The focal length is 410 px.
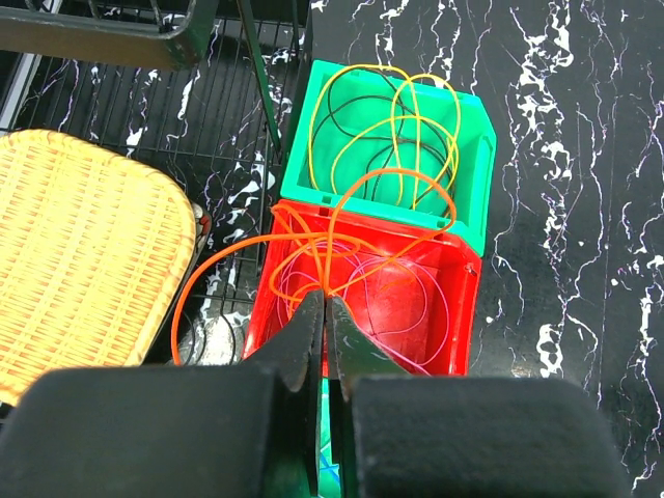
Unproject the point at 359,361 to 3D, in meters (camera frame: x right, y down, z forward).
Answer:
(0.005, 0.023, 0.084)

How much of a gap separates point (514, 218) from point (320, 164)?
0.651 ft

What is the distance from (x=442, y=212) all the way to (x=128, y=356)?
29.6 centimetres

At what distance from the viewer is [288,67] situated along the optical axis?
409 millimetres

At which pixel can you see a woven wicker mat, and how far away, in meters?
(83, 259), 0.323 meters

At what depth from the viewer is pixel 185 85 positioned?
397 millimetres

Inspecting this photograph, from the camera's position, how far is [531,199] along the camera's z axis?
404 mm

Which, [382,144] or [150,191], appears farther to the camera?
[382,144]

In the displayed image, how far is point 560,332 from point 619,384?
72mm

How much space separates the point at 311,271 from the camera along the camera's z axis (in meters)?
0.37

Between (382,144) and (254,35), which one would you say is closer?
(254,35)

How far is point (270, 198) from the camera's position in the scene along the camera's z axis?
38.2cm

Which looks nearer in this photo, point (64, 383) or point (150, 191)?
point (64, 383)

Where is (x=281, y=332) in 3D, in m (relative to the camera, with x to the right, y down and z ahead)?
(-0.013, 0.020, 0.103)

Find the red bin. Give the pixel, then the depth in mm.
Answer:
(462, 311), 332 mm

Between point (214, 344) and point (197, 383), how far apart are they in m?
0.34

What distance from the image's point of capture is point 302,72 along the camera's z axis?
35.4cm

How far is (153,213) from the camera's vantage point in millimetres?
321

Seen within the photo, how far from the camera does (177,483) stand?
28 mm

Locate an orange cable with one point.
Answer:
(329, 245)
